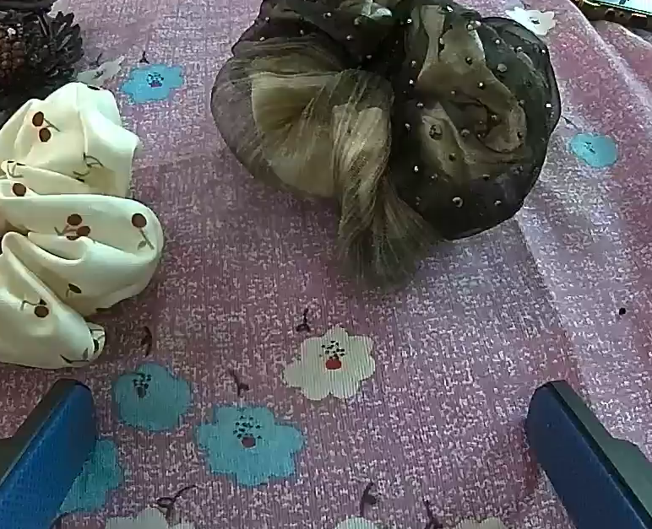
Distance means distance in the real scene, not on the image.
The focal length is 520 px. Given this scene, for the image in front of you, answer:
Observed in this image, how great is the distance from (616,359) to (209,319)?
0.106m

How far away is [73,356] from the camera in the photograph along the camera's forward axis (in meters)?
0.105

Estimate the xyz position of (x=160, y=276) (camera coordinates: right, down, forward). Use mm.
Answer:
(-44, 3, 132)

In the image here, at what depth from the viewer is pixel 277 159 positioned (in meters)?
0.127

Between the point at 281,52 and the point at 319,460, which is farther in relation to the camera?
the point at 281,52

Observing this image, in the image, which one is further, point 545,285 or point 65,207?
point 545,285

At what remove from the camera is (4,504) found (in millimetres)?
65

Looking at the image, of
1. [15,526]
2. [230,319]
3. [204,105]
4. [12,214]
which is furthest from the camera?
[204,105]

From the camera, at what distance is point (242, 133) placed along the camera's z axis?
0.418 feet

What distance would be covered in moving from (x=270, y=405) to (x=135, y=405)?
3.2 cm

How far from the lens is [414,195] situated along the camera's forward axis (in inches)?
4.62

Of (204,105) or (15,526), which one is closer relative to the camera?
(15,526)

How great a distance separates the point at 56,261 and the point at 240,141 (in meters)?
0.055

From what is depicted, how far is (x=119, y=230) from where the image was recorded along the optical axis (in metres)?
0.108

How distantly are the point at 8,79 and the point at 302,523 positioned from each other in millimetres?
174

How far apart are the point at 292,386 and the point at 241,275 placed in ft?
0.109

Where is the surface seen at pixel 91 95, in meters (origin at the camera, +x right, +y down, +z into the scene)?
(-0.057, -0.041, 0.113)

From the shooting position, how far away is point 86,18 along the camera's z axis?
0.679 feet

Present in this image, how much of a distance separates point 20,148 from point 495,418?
0.430ft

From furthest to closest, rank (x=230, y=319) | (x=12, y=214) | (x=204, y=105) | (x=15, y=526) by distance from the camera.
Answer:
(x=204, y=105) > (x=230, y=319) > (x=12, y=214) > (x=15, y=526)

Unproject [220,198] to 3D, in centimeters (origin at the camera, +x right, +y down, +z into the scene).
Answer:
(-3.1, -1.9, 14.7)

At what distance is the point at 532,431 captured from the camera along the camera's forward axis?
0.351 ft

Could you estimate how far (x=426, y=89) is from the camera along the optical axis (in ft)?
0.382
